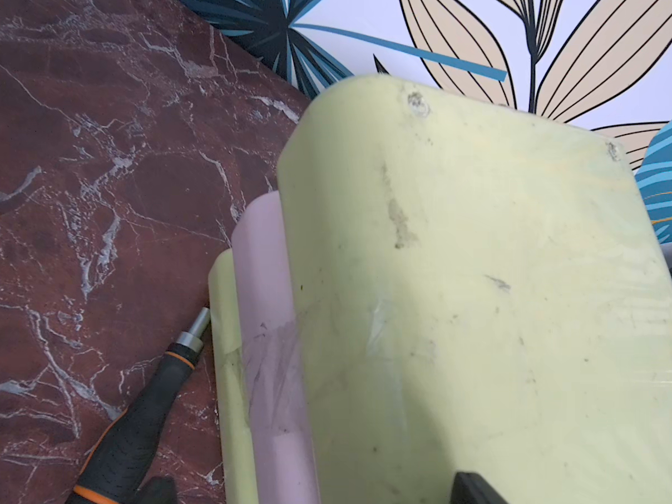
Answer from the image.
viewer distance to the pale yellow-green plastic cabinet near (472,291):
12.2 cm
true distance the pale yellow-green plastic cabinet near (472,291) to the spot at pixel (525,379):
3.1 cm
the spot at pixel (115,89) ↔ the spot at pixel (540,51) distance:
38.9 cm
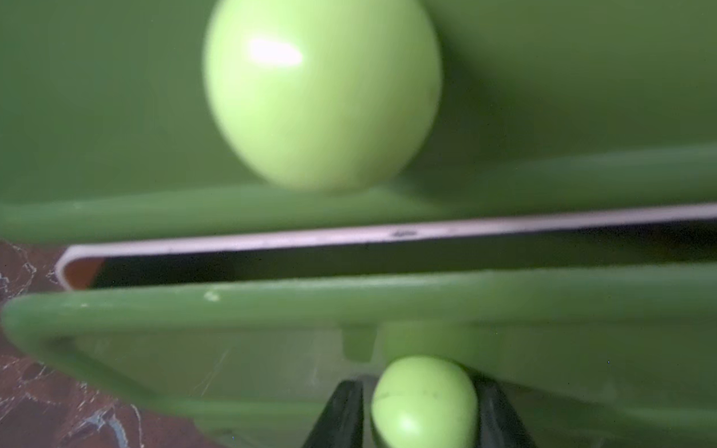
viewer distance to the spot at pixel (56,340):
10.1 cm
true distance the spot at pixel (644,432) to the spot at pixel (257,330):
10.5 cm
the spot at pixel (365,307) ↔ the spot at pixel (56,340) distance:
7.4 cm
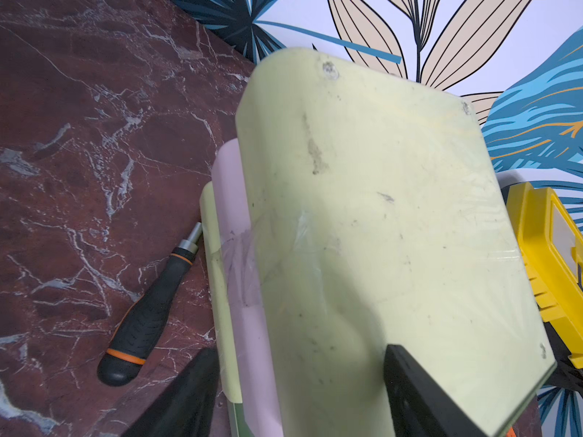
viewer distance to the black screwdriver near (151,311):
23.2 cm
true distance the black screwdriver near (151,311) to the spot at pixel (131,277):
4.8 cm
the spot at pixel (347,370) ↔ the spot at pixel (149,27) distance:
44.1 cm
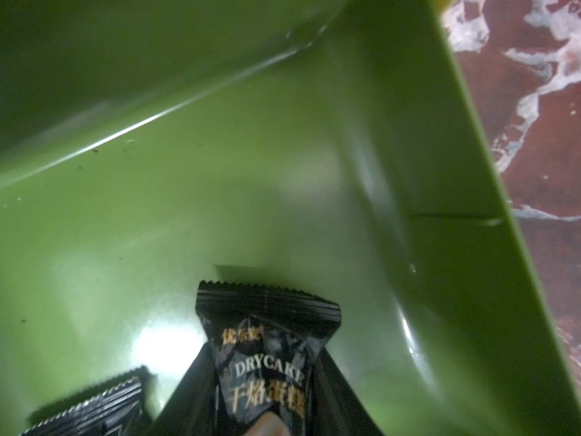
viewer distance to the drawer floor near (182,226):
10.0 cm
true distance the drawer floor near (182,226) to the black cookie packet near (266,362):
6.0 cm
the spot at pixel (202,128) ↔ the spot at pixel (321,107) distance:
5.0 cm
